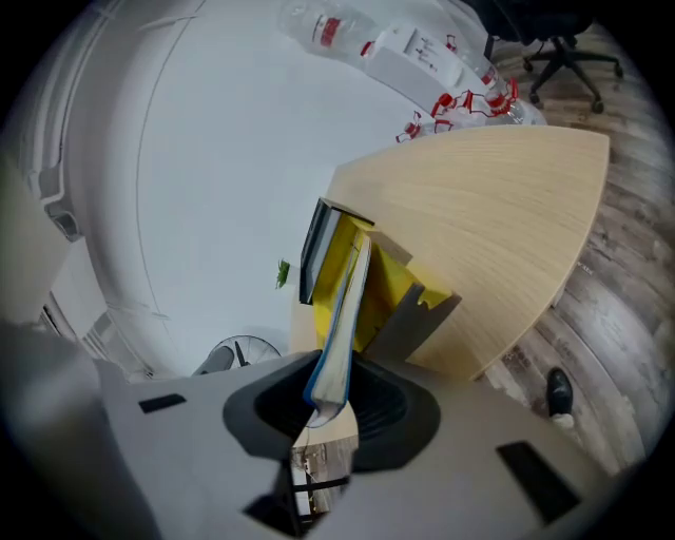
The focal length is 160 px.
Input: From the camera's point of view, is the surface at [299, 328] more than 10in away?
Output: Yes
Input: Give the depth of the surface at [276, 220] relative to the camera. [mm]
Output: Around 923mm.
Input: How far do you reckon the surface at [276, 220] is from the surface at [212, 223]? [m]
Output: Just about 0.431m.
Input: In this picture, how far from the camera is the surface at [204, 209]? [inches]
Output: I'd say 30.9in.
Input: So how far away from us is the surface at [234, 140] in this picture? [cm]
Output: Around 63.1cm.
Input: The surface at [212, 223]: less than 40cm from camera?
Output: No
